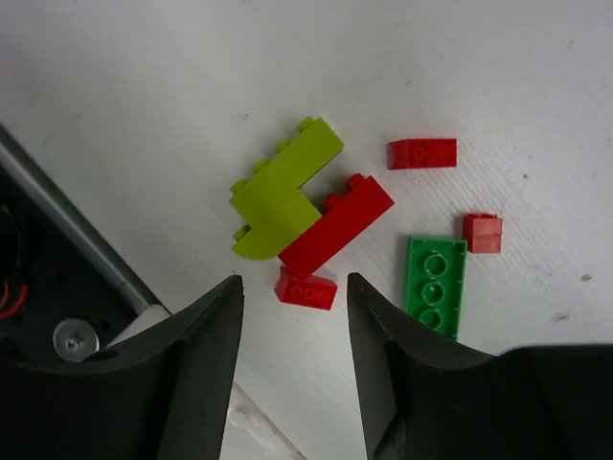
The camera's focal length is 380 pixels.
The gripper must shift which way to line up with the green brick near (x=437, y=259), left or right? Right
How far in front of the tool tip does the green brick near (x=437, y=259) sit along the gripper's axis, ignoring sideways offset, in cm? 4.5 cm
